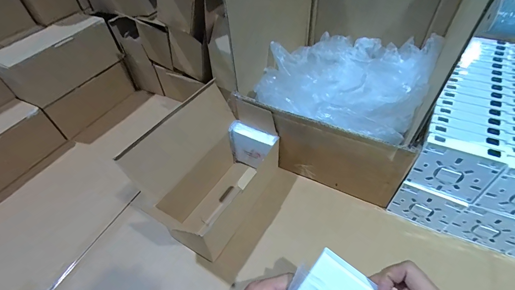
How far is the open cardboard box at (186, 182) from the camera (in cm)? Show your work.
Edges: (277, 136), (182, 244)
True size ≈ 23.8 cm
Size in pixels = √((277 - 182)² + (244 - 136)²) = 144 px
Focal length ≈ 270 px
Distance = focal length × true size / size in pixels = 270 × 23.8 / 144 = 44.6 cm
